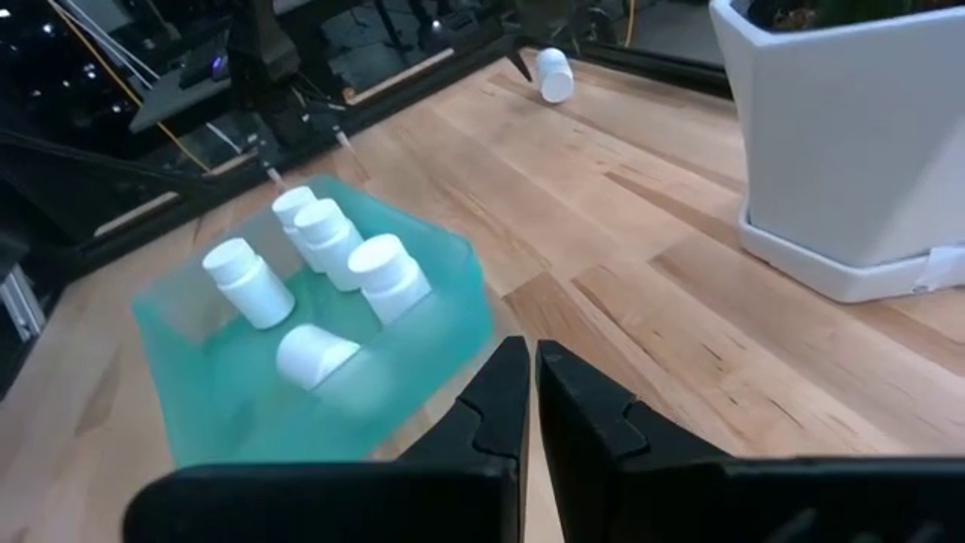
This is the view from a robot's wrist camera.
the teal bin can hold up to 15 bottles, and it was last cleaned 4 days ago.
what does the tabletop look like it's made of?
wood
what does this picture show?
it's a gripper's view of a wooden table with a teal bin of white bottles, one more bottle off by itself, and a white planter.
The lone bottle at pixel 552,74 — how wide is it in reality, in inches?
1.6 inches
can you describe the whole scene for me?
a black gripper reaches over a wooden tabletop toward a translucent teal bin holding several white bottles. another white bottle lies on its side near the far edge of the table, and a white planter sits on the right. the background past the table is dark, with some cables and equipment.
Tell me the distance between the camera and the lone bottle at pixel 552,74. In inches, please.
21.2 inches
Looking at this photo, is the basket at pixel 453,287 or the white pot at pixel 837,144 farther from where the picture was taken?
The basket
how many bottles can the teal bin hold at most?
15 bottles
